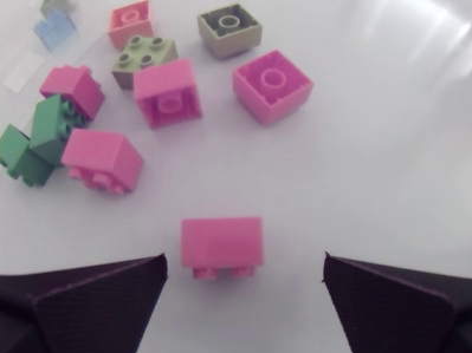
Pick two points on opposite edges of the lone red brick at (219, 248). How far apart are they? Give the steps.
True size: about 3.1 cm
Opposite edges: (181, 249), (262, 247)
Size in the image = sqrt((262 - 181)^2 + (249 - 247)^2) = 81 px
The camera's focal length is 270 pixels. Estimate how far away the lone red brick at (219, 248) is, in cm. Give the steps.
Depth = focal length * true size / size in the image = 270 * 3.1 / 81 = 10.3 cm
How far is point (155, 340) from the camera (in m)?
0.116
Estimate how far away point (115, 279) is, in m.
0.068
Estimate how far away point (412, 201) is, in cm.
14.0
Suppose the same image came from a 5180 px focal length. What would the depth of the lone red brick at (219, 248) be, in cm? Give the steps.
Depth = focal length * true size / size in the image = 5180 * 3.1 / 81 = 198.2 cm
